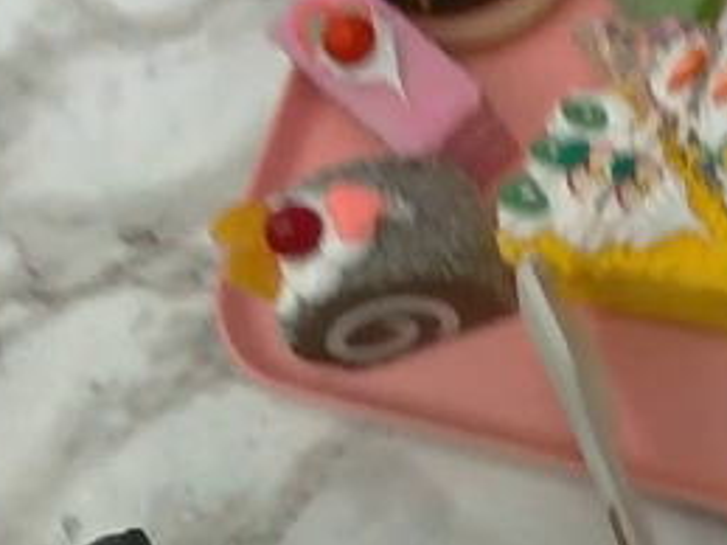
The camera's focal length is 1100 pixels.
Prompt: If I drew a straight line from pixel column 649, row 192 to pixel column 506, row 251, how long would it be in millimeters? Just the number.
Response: 38

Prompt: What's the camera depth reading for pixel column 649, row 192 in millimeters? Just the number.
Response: 244

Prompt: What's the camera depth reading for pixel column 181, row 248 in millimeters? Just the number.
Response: 353

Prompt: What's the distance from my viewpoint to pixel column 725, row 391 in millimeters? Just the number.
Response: 258

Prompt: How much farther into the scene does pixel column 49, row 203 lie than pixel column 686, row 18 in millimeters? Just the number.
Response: 121

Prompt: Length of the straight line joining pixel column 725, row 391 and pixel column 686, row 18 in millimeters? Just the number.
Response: 90

